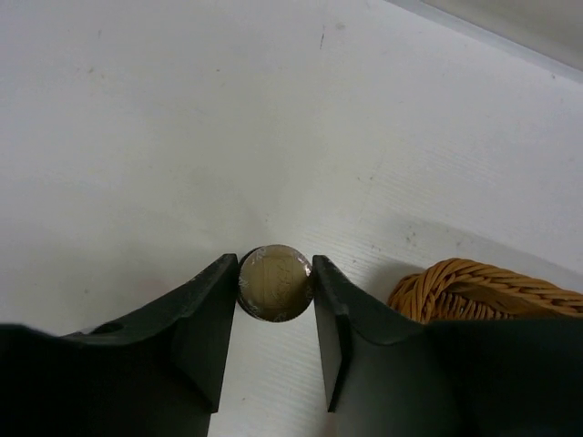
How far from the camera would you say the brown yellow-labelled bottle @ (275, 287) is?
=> roughly 129 mm
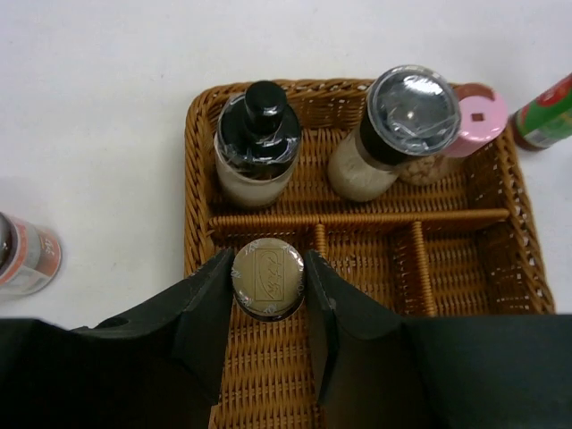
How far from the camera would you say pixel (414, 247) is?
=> roughly 290 mm
